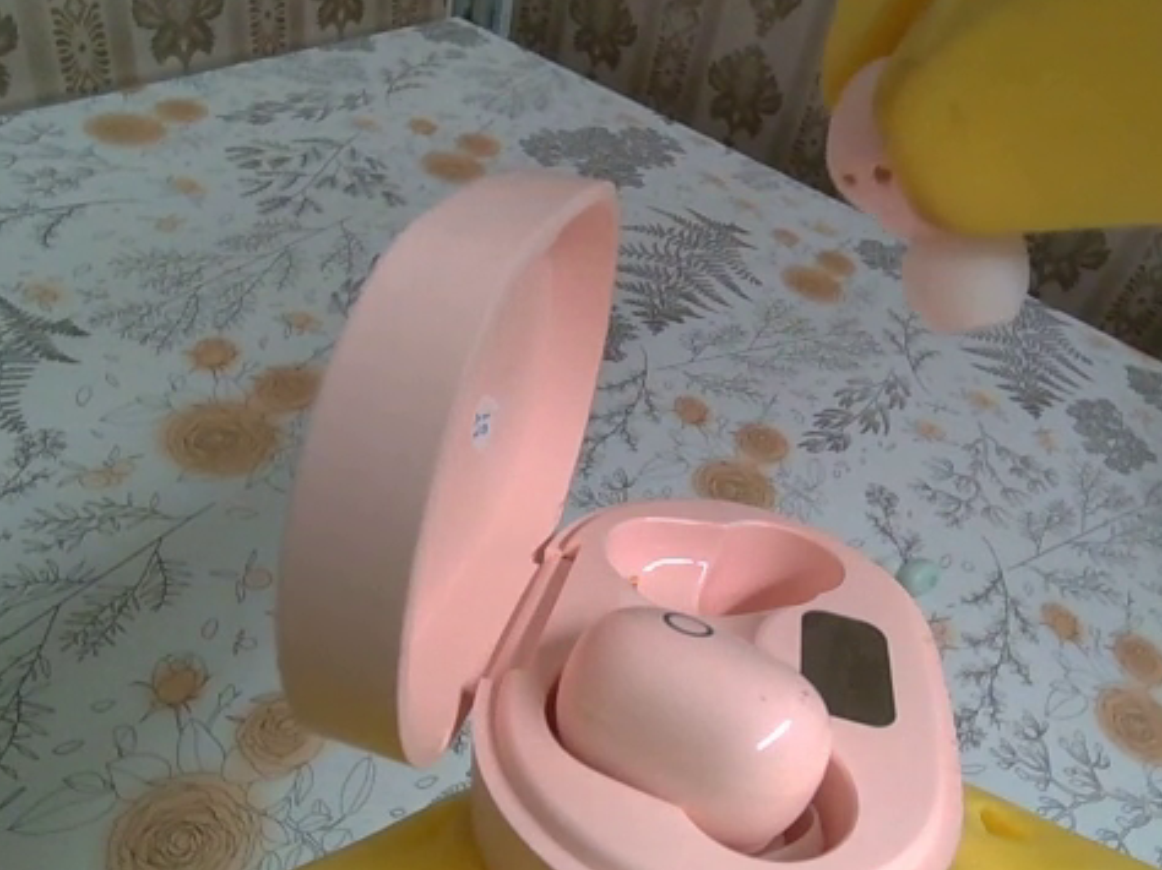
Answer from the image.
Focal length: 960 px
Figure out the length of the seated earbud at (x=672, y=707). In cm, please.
2.0 centimeters
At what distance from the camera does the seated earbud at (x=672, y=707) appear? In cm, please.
6.7 centimeters
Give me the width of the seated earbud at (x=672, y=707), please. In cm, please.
1.3 centimeters
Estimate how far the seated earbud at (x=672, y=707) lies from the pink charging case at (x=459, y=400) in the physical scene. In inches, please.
1.0 inches
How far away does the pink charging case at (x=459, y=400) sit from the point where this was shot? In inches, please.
2.4 inches
